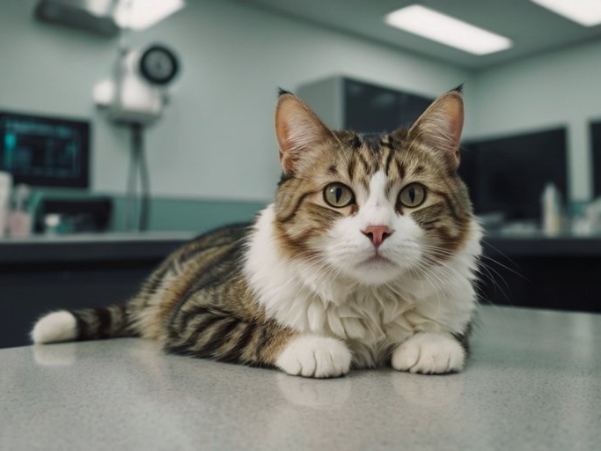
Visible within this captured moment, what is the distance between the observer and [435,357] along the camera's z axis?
27.7 inches

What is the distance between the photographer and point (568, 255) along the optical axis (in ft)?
7.61

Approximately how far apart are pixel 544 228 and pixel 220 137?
257cm

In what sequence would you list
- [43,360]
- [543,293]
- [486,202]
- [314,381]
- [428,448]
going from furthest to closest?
[486,202] → [543,293] → [43,360] → [314,381] → [428,448]

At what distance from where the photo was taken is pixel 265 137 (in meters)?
3.88

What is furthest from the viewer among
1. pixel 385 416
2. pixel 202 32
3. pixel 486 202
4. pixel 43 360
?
pixel 486 202

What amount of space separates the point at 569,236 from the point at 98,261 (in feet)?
6.76

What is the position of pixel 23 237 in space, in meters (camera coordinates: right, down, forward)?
(-1.13, 0.05, 2.06)

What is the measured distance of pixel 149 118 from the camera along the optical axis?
2979 mm

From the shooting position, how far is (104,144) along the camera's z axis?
305cm

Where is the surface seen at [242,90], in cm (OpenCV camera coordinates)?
(-43, -99, 373)

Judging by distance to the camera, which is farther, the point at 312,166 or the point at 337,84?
the point at 337,84

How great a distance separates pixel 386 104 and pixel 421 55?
1.18 meters

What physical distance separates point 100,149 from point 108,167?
0.38ft

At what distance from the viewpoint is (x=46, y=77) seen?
284 cm

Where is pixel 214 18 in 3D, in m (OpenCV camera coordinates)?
(-0.61, -1.45, 3.57)

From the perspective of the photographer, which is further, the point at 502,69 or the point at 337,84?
the point at 502,69

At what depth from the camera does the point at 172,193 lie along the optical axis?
3.37m

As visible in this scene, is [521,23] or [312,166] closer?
[312,166]

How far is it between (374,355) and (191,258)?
1.98 feet

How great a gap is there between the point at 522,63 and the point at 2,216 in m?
4.77

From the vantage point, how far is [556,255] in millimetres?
2355

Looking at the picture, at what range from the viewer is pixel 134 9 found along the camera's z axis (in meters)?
3.03
